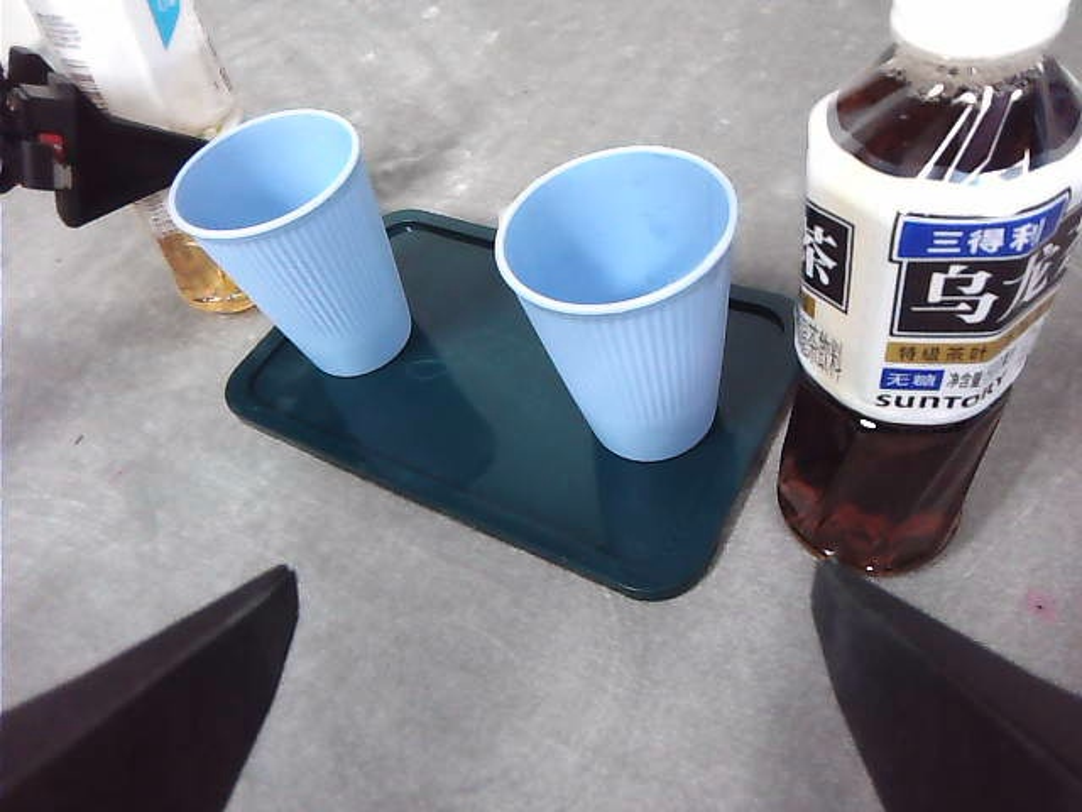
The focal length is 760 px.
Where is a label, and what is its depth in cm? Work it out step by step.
Position in the image: (930, 278)
Opposite edges: (803, 247), (1051, 299)
Apparent span = sqrt((1051 - 803)**2 + (299 - 247)**2) = 253 px
Real span ~ 5.9 cm
Depth = focal length * real span / apparent span = 760 * 5.9 / 253 = 17.7 cm
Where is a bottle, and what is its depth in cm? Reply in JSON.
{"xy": [944, 156], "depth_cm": 15.2}
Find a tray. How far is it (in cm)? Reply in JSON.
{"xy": [467, 423], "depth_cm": 35.8}
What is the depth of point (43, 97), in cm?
32.1
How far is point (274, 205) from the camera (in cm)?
36.2
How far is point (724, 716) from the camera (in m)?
0.265
